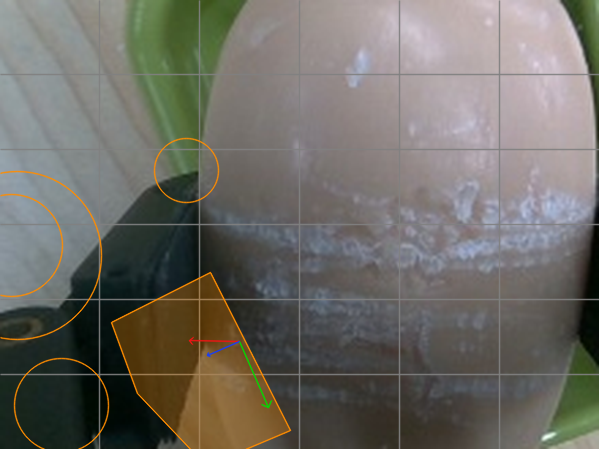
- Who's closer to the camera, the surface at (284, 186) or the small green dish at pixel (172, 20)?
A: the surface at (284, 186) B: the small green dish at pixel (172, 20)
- A
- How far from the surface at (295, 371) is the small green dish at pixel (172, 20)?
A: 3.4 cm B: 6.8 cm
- B
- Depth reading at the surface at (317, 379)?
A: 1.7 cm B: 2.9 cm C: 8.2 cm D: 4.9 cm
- C
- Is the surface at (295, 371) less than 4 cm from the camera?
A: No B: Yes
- A
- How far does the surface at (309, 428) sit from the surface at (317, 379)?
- 0.9 cm
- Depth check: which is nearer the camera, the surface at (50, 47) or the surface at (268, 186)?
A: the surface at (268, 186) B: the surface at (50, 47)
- A
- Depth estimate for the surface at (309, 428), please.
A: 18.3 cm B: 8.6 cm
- B
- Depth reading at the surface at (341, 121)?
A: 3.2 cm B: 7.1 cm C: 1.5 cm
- B
